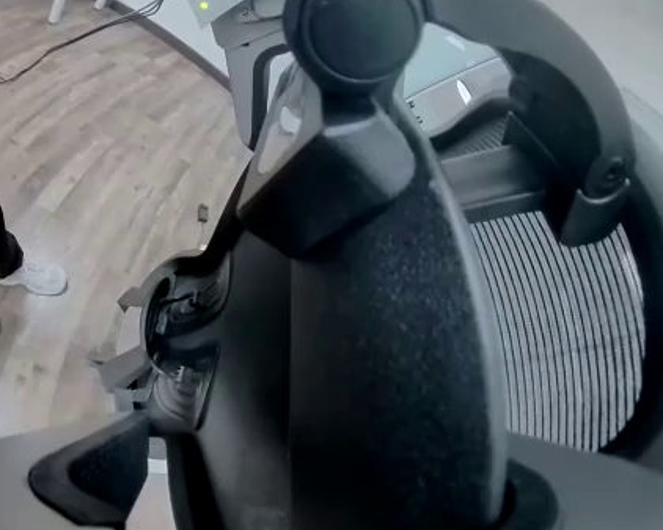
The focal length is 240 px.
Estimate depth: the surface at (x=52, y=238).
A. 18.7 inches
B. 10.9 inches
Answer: A
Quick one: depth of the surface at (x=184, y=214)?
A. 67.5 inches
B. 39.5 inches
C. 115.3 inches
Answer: B
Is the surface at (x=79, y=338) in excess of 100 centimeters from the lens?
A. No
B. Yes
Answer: A
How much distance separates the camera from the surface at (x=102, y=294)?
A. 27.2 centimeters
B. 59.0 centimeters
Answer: B
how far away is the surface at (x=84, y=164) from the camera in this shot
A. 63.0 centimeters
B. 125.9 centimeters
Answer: A
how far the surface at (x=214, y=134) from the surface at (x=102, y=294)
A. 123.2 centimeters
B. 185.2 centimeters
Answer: A
